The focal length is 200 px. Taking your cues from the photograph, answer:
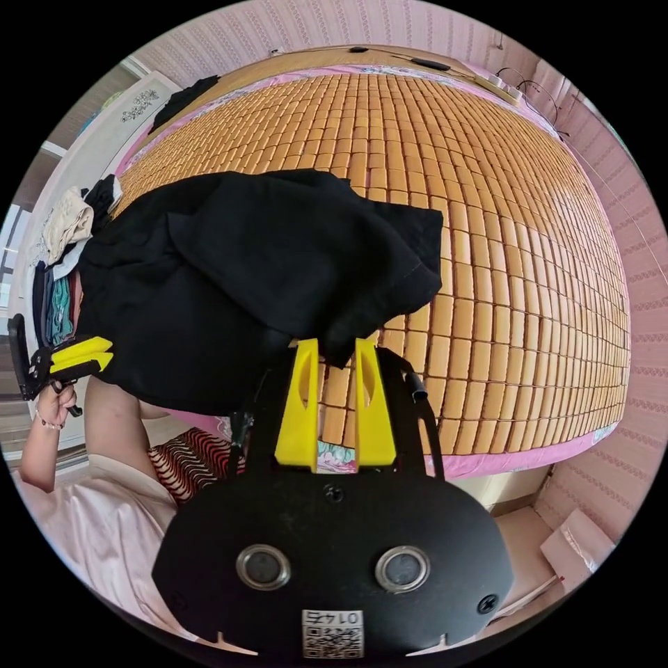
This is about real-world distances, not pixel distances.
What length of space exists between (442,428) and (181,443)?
0.579 meters

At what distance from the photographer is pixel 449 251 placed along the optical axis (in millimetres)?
188

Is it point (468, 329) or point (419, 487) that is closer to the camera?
point (419, 487)

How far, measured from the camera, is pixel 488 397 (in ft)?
0.582

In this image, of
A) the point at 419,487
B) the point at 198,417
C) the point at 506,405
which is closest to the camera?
the point at 419,487

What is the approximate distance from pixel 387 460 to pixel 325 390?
15.0cm

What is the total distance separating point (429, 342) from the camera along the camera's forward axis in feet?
0.624

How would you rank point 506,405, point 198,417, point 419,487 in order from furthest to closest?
point 198,417 > point 506,405 > point 419,487

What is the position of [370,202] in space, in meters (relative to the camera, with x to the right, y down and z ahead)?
(0.040, -0.165, 0.195)

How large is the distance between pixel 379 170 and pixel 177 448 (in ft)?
2.287

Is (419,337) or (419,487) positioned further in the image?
(419,337)

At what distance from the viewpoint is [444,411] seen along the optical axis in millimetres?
185

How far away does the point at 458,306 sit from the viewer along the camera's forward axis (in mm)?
185

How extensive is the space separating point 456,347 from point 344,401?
0.438 ft

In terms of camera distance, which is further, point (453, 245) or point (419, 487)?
point (453, 245)

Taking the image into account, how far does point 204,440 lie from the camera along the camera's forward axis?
0.419 meters

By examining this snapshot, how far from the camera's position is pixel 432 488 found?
43mm

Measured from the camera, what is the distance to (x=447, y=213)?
0.622 ft

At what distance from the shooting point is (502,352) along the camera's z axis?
176 millimetres

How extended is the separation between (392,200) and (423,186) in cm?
5.4

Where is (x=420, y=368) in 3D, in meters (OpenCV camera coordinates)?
(0.087, 0.027, 0.190)

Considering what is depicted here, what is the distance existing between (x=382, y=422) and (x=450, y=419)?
16.4 centimetres

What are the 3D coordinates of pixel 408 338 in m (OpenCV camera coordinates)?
(0.073, -0.004, 0.193)
